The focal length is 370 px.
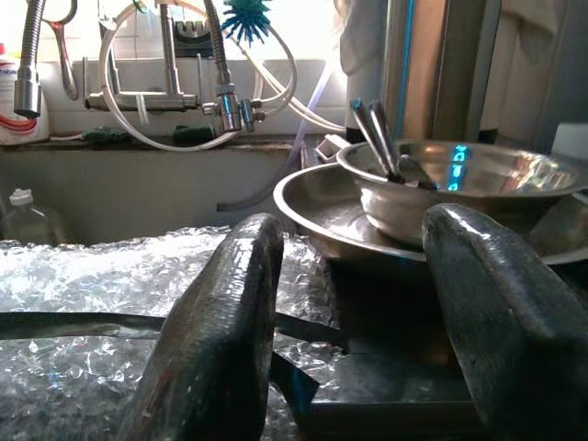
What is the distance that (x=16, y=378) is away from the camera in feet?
0.410

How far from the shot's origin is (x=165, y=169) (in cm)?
60.5

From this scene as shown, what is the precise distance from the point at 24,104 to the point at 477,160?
44.2cm

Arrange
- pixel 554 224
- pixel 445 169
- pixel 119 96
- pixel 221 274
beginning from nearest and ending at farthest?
pixel 221 274
pixel 554 224
pixel 445 169
pixel 119 96

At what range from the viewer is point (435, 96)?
0.376m

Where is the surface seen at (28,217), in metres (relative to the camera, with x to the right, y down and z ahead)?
(-0.425, 0.005, 0.585)

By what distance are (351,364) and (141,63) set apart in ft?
2.057

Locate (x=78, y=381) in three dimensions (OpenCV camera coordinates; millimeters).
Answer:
(-73, 57, 125)

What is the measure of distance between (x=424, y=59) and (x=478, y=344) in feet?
1.181

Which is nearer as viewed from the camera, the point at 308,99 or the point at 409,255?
the point at 409,255

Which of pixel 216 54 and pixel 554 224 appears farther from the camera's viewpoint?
pixel 216 54

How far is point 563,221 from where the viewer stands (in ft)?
0.664

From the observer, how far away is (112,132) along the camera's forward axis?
1.974 feet

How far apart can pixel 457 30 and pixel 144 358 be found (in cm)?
38.2

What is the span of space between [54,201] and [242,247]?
678 millimetres

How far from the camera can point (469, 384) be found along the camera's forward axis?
0.075 metres

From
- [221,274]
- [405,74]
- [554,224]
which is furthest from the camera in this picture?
[405,74]

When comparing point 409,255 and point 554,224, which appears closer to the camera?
point 409,255

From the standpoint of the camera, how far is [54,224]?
61.0 centimetres

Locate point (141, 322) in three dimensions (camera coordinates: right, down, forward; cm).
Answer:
(-5.7, 4.1, 13.7)

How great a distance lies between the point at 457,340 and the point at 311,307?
0.083 m

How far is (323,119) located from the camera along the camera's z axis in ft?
1.847

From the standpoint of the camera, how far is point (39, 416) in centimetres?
12.2
